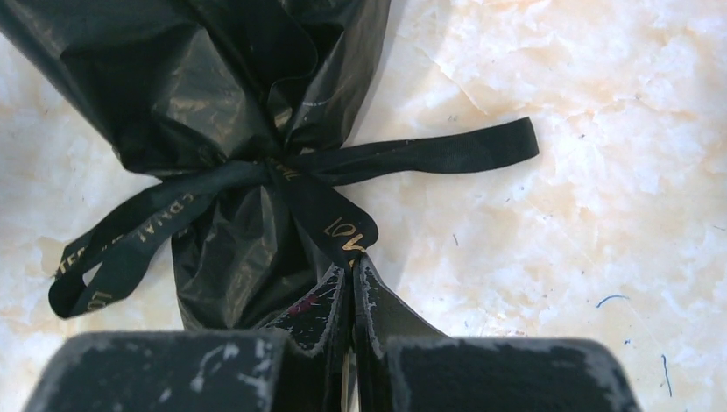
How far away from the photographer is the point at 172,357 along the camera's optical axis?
0.104 feet

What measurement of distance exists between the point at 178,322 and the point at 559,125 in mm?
291

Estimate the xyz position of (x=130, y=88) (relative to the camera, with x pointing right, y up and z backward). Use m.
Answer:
(-0.125, 0.063, -0.202)

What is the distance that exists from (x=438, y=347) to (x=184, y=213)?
235mm

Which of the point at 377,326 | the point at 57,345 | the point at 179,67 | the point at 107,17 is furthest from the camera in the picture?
the point at 57,345

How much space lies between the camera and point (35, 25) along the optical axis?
0.557 ft

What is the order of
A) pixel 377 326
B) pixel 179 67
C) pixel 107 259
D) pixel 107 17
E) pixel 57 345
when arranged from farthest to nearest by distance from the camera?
pixel 57 345 → pixel 107 259 → pixel 179 67 → pixel 107 17 → pixel 377 326

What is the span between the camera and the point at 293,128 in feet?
0.756

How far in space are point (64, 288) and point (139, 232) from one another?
67 mm

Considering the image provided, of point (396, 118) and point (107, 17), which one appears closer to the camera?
point (107, 17)

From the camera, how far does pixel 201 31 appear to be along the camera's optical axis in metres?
0.196

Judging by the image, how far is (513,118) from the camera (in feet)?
0.846

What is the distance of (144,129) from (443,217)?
0.191 metres

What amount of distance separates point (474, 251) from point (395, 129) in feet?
0.321

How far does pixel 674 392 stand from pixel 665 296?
58mm

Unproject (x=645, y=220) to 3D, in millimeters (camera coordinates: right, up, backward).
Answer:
(184, -9, -244)

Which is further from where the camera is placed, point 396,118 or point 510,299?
point 396,118

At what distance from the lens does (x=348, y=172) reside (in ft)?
0.815

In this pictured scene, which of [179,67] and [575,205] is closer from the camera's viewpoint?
[179,67]

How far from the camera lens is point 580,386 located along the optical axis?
0.031 m

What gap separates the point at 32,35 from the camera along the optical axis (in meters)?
0.171

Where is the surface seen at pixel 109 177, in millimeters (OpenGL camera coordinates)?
(-183, 21, -272)

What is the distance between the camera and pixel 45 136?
279 mm
